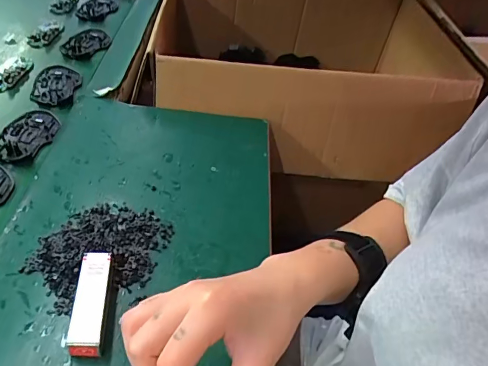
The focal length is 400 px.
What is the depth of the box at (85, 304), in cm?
37.9
